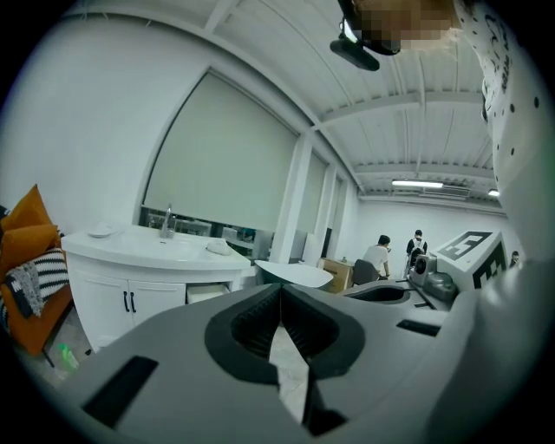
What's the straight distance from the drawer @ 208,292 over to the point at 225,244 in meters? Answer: 0.34 m.
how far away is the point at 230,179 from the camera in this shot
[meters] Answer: 1.26 m.
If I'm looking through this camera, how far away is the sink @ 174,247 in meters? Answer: 0.71 m.
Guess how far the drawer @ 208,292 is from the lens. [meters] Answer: 0.67 m.
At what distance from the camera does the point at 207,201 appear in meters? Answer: 1.14 m.
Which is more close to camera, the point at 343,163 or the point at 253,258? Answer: The point at 253,258.
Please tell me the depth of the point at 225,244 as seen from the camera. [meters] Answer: 0.88 m.
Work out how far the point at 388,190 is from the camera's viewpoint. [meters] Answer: 3.31 m.
